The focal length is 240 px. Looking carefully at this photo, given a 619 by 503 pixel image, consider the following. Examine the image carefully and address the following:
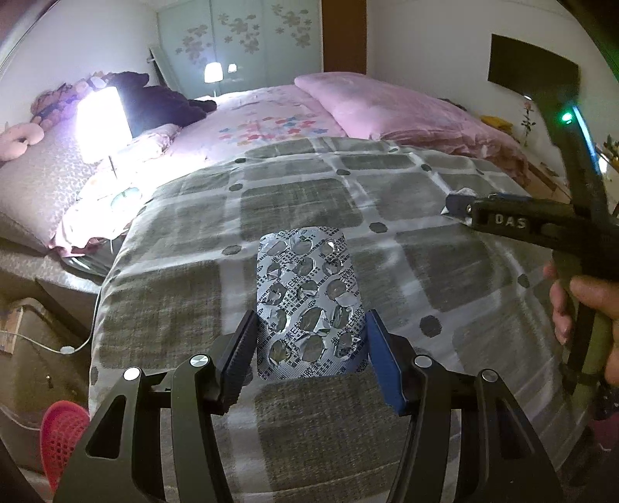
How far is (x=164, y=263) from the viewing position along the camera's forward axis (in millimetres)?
179

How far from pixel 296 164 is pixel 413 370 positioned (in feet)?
0.904

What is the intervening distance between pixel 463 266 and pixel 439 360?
9.1 centimetres

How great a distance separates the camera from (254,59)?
2.368 metres

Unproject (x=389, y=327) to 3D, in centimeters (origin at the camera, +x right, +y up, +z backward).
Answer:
(5.2, -4.6, -14.5)

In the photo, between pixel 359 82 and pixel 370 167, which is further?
pixel 359 82

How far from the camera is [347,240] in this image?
19.6 centimetres

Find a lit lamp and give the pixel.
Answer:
[103, 120]

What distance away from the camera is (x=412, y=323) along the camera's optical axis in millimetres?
146

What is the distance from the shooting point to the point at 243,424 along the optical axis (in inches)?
4.12

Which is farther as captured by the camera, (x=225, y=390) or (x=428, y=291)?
(x=428, y=291)

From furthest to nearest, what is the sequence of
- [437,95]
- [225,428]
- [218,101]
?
[437,95] → [218,101] → [225,428]

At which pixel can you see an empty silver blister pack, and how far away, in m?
(309, 298), 0.124 m

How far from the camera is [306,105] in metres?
1.072

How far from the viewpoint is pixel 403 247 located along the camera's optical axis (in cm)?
19.0

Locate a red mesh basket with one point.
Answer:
(62,437)

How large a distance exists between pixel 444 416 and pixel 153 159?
3.402ft

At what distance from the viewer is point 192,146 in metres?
0.779

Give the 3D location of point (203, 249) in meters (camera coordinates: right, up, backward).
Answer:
(-0.091, 0.007, -0.190)

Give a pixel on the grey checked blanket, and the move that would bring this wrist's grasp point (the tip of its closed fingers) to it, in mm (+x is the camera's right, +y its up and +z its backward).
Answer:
[293,204], offset (-15, 86, -99)

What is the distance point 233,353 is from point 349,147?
0.368 meters
